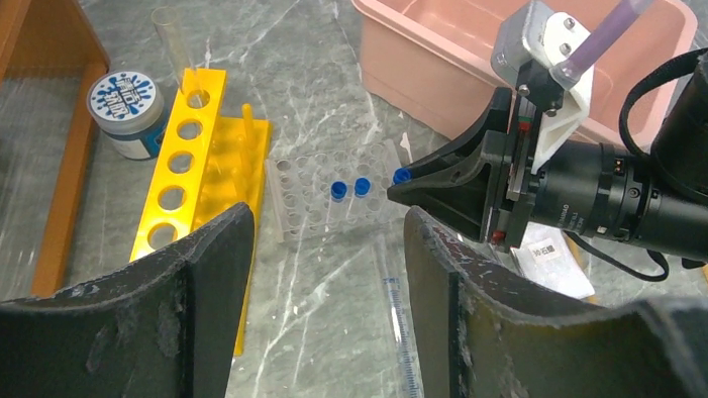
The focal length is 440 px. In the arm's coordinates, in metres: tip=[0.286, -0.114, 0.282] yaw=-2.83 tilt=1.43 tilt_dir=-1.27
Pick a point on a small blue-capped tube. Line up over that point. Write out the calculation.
Small blue-capped tube: pixel (402, 175)
Spot straight below the gripper: (305, 342)
Offset right in the image ≈ 0.067 m
Offset up in the image ≈ 0.107 m
Image right, in the arm's axes = (cos(yaw), sin(yaw)) = (cos(-2.83), sin(-2.83)) = (-0.952, -0.307)
Image up, in the arm's axes = (-sin(yaw), cos(yaw)) = (0.307, -0.952)
Move = offset right × image right + offset up × image up = 0.067 × (-0.952, -0.307) + 0.107 × (0.307, -0.952) = (-0.031, -0.122) m
Goal = tip + move = (0.286, -0.114) + (-0.031, -0.122) = (0.255, -0.236) m
Length of the move = √((-0.031)² + (-0.122)²) = 0.126 m
Lined up to begin with (within 0.02 m)? 0.126 ≥ 0.02, so no
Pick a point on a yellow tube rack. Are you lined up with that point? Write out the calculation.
Yellow tube rack: pixel (185, 185)
Spot straight below the gripper: (305, 342)
Offset right in the image ≈ -0.103 m
Offset up in the image ≈ 0.099 m
Image right, in the arm's axes = (cos(yaw), sin(yaw)) = (cos(-2.83), sin(-2.83)) = (-0.952, -0.307)
Image up, in the arm's axes = (-sin(yaw), cos(yaw)) = (0.307, -0.952)
Move = offset right × image right + offset up × image up = -0.103 × (-0.952, -0.307) + 0.099 × (0.307, -0.952) = (0.128, -0.063) m
Goal = tip + move = (0.286, -0.114) + (0.128, -0.063) = (0.414, -0.177) m
Length of the move = √(0.128² + (-0.063)²) = 0.143 m
Lined up (within 0.02 m)? 0.143 ≥ 0.02, so no
